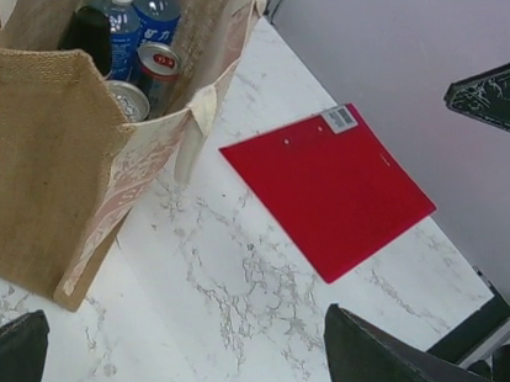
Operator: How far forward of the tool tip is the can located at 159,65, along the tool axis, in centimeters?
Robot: 42.0 centimetres
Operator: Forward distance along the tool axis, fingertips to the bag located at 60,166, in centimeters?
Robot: 21.4 centimetres
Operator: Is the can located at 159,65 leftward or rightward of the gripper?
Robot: left
